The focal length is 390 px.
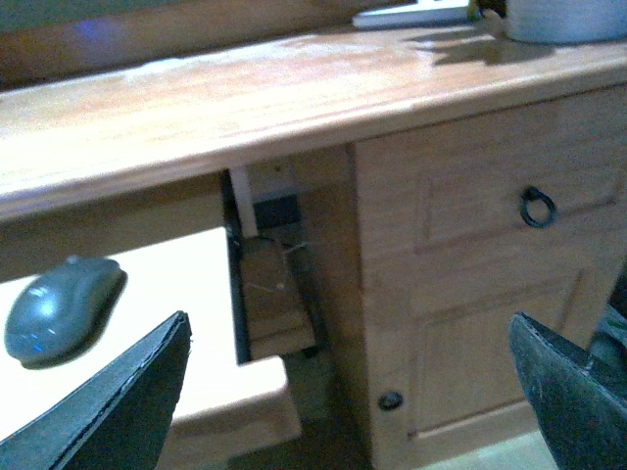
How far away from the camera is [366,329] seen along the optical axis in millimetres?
496

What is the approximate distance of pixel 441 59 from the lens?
42.2 centimetres

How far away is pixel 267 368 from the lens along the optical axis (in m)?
0.195

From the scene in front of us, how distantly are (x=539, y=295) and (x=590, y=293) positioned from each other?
0.096 m

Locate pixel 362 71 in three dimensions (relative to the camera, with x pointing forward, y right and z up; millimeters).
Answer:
(426, 54, 184)

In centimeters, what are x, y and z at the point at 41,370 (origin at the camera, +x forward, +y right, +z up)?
(23.4, -16.5, -7.9)

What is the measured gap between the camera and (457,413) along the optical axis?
2.224 ft

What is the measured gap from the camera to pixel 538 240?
0.470m

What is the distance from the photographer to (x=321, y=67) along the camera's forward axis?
470mm

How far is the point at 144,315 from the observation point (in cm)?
26.2

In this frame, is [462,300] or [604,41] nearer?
[604,41]

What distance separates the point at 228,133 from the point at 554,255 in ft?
1.404

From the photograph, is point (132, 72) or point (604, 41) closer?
point (604, 41)

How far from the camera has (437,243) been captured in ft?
1.426

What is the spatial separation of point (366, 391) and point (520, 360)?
0.535 meters

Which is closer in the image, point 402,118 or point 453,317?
point 402,118

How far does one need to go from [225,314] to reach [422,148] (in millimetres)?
231

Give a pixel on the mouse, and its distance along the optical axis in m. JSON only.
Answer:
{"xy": [64, 308], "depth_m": 0.240}
